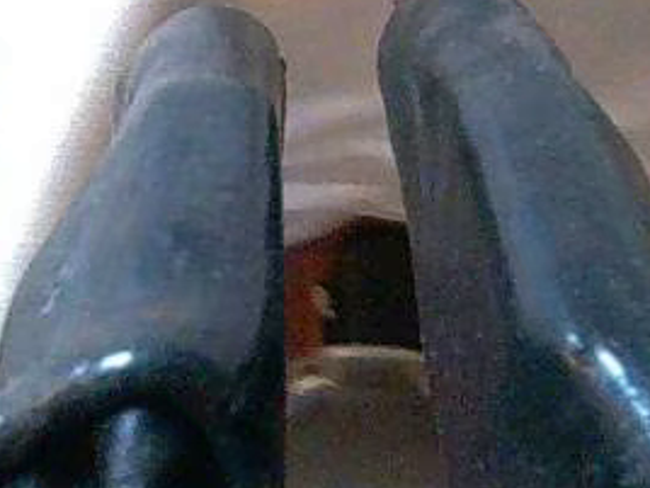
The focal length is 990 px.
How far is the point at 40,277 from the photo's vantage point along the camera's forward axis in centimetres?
6.4

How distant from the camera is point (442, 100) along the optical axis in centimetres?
7.4

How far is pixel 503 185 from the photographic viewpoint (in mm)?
64

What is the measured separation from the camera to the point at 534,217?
0.204 feet

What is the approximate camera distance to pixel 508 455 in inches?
2.57

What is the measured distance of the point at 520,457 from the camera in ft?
0.210

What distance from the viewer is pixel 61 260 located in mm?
64

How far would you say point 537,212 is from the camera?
0.204 feet
